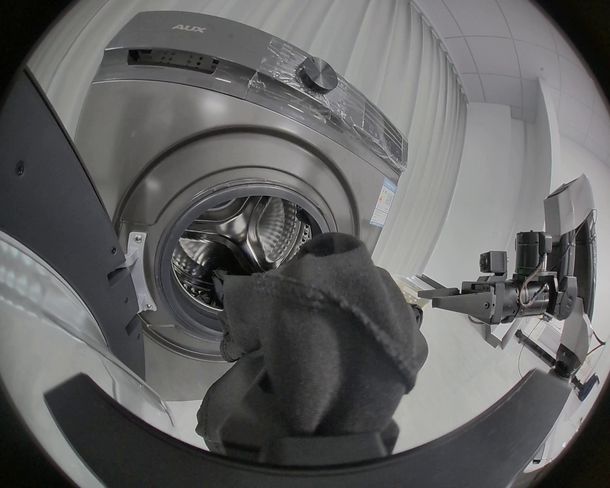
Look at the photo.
The distance from the camera to point column 190, row 198 is 17.7 cm.
From the lens, point column 319, row 155 is about 23.6 cm away.
Point column 319, row 135 sits 21.6 cm from the camera.
Between point column 436, row 266 and point column 394, row 166, the more distant from the lens is point column 436, row 266.
